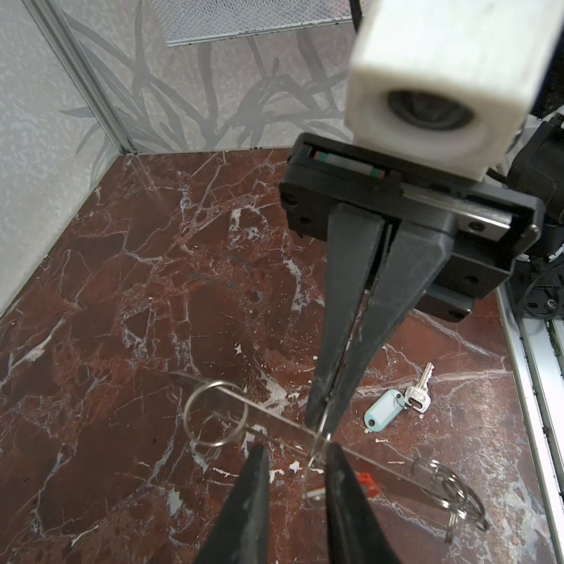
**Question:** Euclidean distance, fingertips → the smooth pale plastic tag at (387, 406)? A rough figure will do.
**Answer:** ~27 cm

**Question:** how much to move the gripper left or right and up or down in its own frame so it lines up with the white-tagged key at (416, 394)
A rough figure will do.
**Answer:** 13 cm right, then 16 cm down

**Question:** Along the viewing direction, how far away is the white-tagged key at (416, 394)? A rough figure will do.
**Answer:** ~34 cm

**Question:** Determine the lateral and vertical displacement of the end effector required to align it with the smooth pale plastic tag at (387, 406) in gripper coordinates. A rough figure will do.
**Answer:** 10 cm right, then 17 cm down

